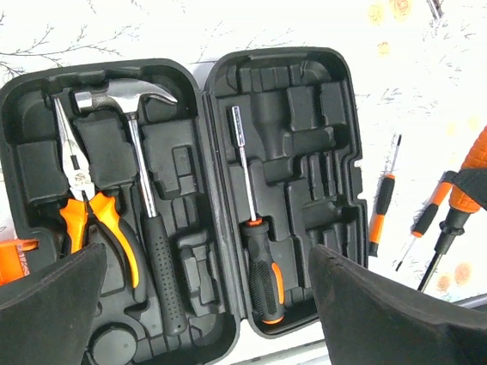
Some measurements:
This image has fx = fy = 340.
**Question:** Would shoving the orange-handled pliers seen at (79, 201) leftward bring it closer to the middle of the picture?
**Answer:** no

**Question:** Suppose the image is mirrored across its vertical midline. Is the silver-headed hammer seen at (143, 168) then left or right of centre?
**Answer:** right

**Question:** From the camera's view, to sweep the silver-headed hammer seen at (143, 168) away from the gripper, do you sweep to the left?
**Answer:** yes

